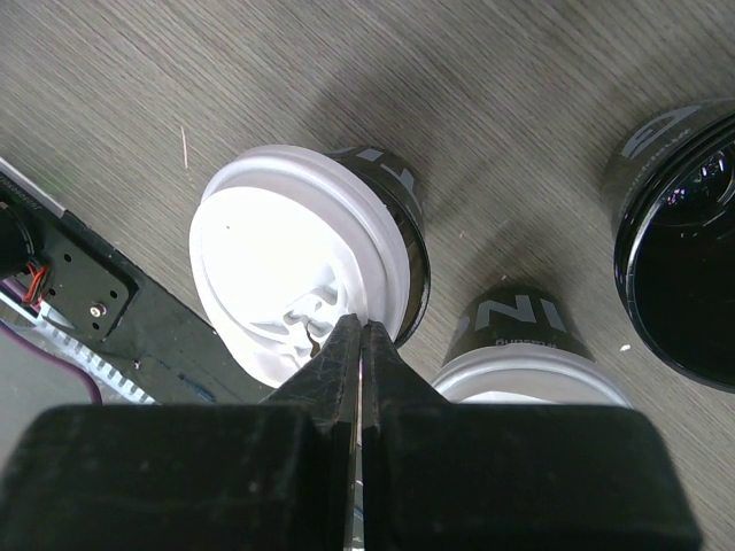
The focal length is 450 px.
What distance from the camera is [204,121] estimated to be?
10.02 inches

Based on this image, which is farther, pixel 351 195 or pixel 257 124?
pixel 257 124

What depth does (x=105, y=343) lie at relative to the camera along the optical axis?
1.158 feet

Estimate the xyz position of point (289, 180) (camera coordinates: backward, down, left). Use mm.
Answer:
(-134, -28, 24)

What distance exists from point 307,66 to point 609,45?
140 mm

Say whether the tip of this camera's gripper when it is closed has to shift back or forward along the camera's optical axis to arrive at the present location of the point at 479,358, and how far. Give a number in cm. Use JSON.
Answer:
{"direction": "forward", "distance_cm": 2.4}

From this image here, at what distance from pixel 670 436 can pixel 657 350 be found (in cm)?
18.2

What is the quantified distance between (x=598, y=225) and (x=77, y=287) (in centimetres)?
34.6

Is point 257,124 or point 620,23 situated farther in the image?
point 257,124

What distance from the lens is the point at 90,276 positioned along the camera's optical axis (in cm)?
31.8

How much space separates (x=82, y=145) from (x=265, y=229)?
215 millimetres

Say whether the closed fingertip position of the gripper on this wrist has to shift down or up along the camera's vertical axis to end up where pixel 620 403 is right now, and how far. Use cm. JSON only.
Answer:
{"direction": "down", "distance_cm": 2.9}

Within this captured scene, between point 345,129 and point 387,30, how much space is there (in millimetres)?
51

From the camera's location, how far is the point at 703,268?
0.186m

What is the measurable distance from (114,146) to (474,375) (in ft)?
0.833

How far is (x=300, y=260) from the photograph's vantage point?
14.4 cm

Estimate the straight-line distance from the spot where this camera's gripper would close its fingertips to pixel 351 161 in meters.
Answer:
0.073

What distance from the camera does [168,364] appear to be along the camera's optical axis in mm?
348

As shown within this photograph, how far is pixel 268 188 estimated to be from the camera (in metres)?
0.132

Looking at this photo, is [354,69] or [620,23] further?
[354,69]

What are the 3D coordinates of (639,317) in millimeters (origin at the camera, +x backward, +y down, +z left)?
(-133, 13, -81)

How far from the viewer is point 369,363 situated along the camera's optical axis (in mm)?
102

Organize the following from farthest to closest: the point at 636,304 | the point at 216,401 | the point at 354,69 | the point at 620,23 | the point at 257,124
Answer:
the point at 216,401 → the point at 257,124 → the point at 354,69 → the point at 620,23 → the point at 636,304

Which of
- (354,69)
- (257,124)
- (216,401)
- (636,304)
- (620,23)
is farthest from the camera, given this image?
(216,401)

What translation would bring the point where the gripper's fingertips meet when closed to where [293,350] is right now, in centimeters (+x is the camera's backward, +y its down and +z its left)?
(-1.5, 1.0, 2.5)

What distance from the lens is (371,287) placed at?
0.448 feet

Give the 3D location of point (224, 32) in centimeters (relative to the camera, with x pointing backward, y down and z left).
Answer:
(-23.0, -12.5, 7.5)
